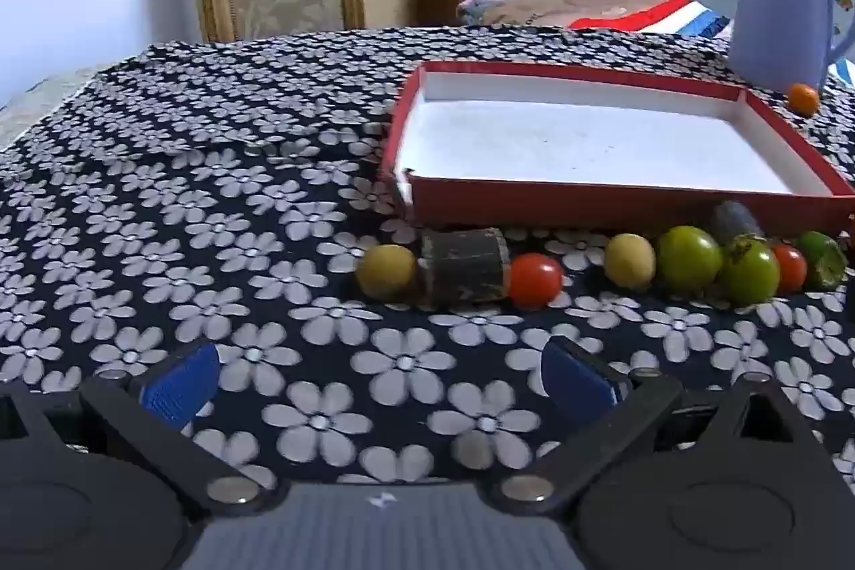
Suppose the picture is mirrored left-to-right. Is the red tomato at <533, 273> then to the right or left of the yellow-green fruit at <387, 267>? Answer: left
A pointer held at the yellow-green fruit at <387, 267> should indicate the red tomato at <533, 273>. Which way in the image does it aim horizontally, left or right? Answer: right
